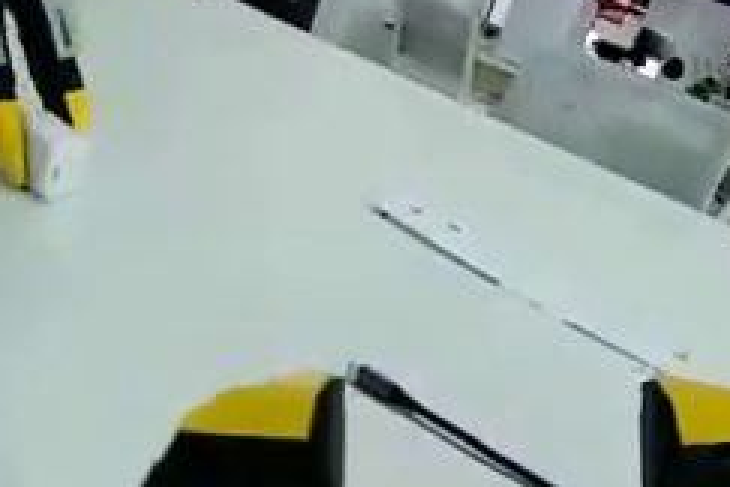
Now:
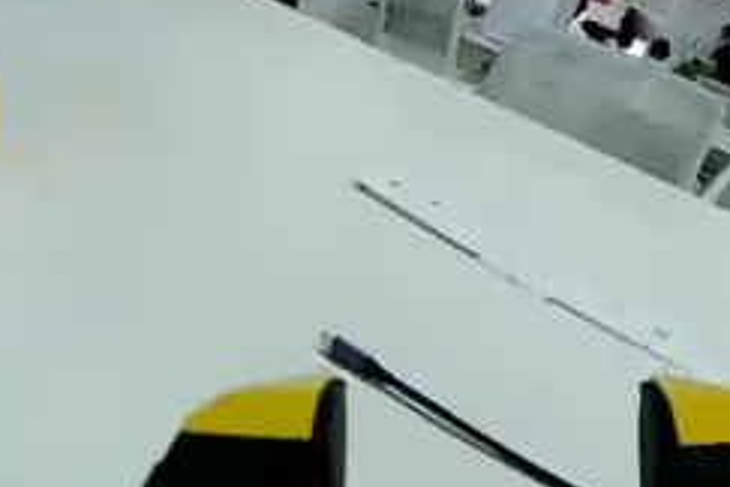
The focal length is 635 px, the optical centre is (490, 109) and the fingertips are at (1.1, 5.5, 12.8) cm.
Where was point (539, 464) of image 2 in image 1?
[553, 483]
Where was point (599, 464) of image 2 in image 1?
[608, 482]
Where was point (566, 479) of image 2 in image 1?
out of view
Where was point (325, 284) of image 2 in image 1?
[342, 309]
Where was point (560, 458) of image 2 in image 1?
[571, 476]
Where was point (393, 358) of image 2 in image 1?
[414, 384]
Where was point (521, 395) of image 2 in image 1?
[538, 417]
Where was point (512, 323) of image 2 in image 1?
[531, 347]
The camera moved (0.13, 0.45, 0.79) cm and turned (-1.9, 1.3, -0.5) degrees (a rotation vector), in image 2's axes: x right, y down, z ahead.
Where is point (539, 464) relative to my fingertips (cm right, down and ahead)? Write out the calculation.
In image 1: (553, 483)
Lens distortion: too large to triangulate
Depth by eye ≈ 23.9 cm
Right of the camera ≈ 2.1 cm
Down from the camera ≈ 15.1 cm
Offset = (right, down, depth) - fingertips = (2.1, 15.1, 23.9) - (1.1, 5.5, 12.8) = (1.0, 9.6, 11.1) cm
Between the fingers? no
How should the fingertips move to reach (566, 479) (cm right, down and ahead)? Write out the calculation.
In image 1: out of view, so can't triangulate
Depth by eye ≈ 23.3 cm
Right of the camera ≈ 3.2 cm
Down from the camera ≈ 15.6 cm
Offset = (right, down, depth) - fingertips = (3.2, 15.6, 23.3) - (1.1, 5.5, 12.8) = (2.1, 10.1, 10.5) cm
Between the fingers? no
